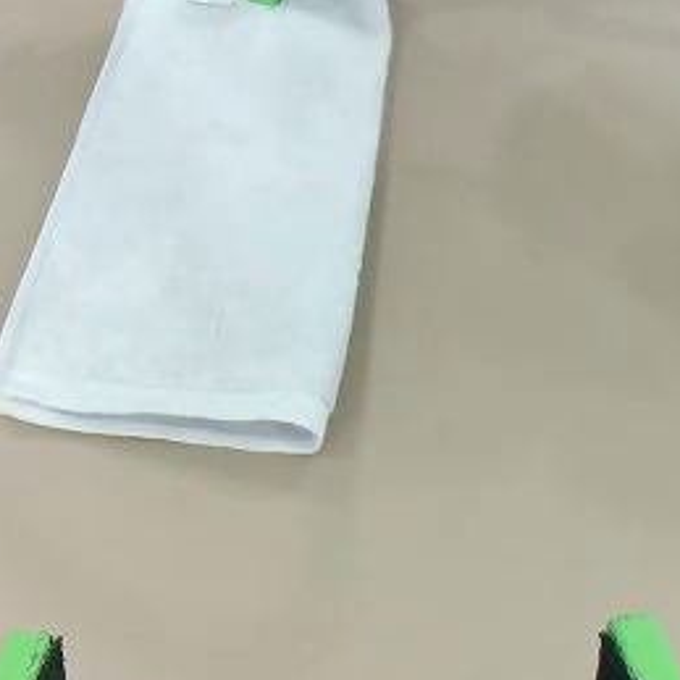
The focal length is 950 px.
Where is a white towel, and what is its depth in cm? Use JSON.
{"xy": [185, 303], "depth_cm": 48.9}
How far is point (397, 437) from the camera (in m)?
0.462
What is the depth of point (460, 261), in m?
0.509
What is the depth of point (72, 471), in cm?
44.7
